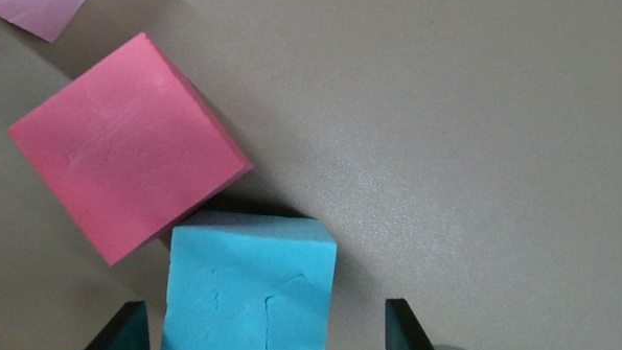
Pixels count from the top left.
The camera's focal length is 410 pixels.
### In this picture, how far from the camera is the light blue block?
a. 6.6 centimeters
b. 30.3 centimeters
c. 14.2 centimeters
c

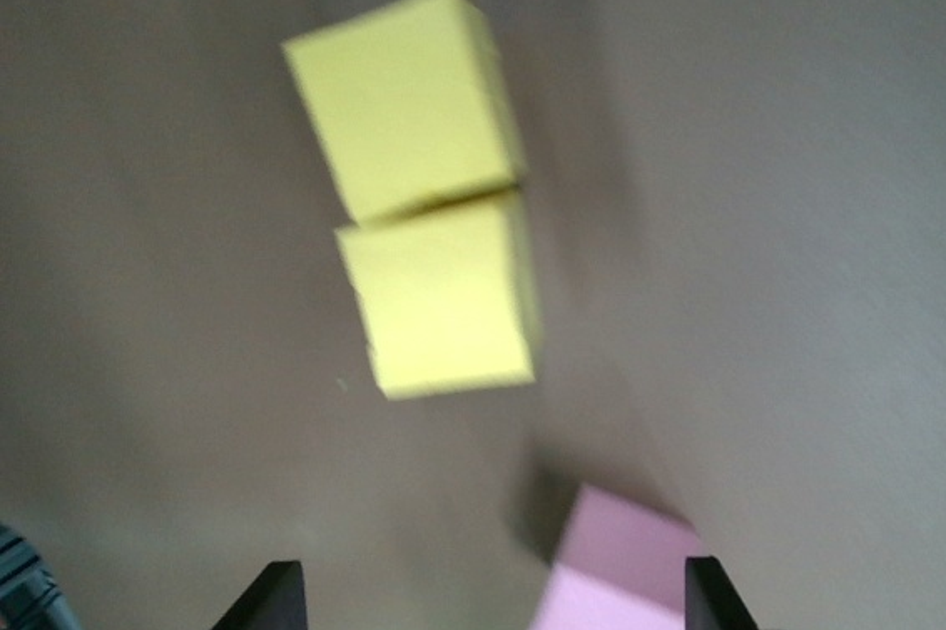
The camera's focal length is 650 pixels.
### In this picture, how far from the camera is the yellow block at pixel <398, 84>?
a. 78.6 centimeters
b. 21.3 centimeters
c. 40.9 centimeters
b

